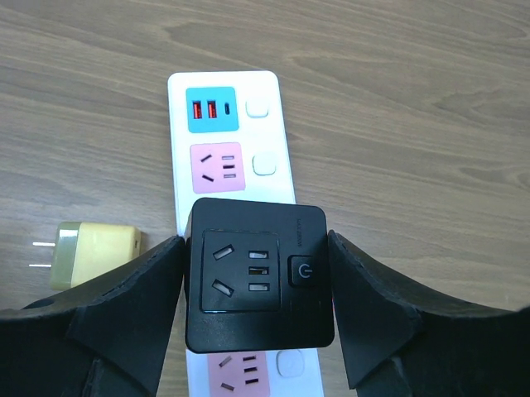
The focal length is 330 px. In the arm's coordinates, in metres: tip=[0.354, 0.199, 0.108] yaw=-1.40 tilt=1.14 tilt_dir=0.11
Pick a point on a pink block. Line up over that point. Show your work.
Pink block: pixel (218, 173)
Going straight down, the gripper lands at: (255, 242)
Gap right in the picture ≈ -0.019 m
Gap up in the picture ≈ 0.051 m
Picture right, in the arm's axes = (cos(yaw), sin(yaw)) = (cos(-1.40), sin(-1.40)) = (0.170, -0.985)
Picture up, in the arm's axes = (-sin(yaw), cos(yaw)) = (0.985, 0.170)
Move = gap right × picture right + gap up × picture up = -0.019 × (0.170, -0.985) + 0.051 × (0.985, 0.170) = (0.047, 0.027) m
New position = tip + move = (0.354, 0.199) + (0.047, 0.027) = (0.401, 0.226) m
Length of the move = √(0.047² + 0.027²) = 0.054 m
Lined up already (within 0.02 m)? 0.054 ≥ 0.02, so no
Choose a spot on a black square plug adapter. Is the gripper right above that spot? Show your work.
Black square plug adapter: pixel (258, 280)
Going straight down, the gripper lands at: (255, 242)
Gap right in the picture ≈ -0.001 m
Gap up in the picture ≈ -0.018 m
Picture right, in the arm's axes = (cos(yaw), sin(yaw)) = (cos(-1.40), sin(-1.40)) = (0.170, -0.985)
Picture up, in the arm's axes = (-sin(yaw), cos(yaw)) = (0.985, 0.170)
Move = gap right × picture right + gap up × picture up = -0.001 × (0.170, -0.985) + (-0.018) × (0.985, 0.170) = (-0.018, -0.002) m
New position = tip + move = (0.354, 0.199) + (-0.018, -0.002) = (0.336, 0.197) m
Length of the move = √((-0.018)² + (-0.002)²) = 0.018 m
Lined up (within 0.02 m)? 0.018 < 0.02, so yes
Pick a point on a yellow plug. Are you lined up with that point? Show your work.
Yellow plug: pixel (91, 250)
Going straight down, the gripper lands at: (255, 242)
Gap right in the picture ≈ -0.092 m
Gap up in the picture ≈ 0.002 m
Picture right, in the arm's axes = (cos(yaw), sin(yaw)) = (cos(-1.40), sin(-1.40)) = (0.170, -0.985)
Picture up, in the arm's axes = (-sin(yaw), cos(yaw)) = (0.985, 0.170)
Move = gap right × picture right + gap up × picture up = -0.092 × (0.170, -0.985) + 0.002 × (0.985, 0.170) = (-0.014, 0.091) m
New position = tip + move = (0.354, 0.199) + (-0.014, 0.091) = (0.340, 0.290) m
Length of the move = √((-0.014)² + 0.091²) = 0.092 m
Lined up (within 0.02 m)? 0.092 ≥ 0.02, so no
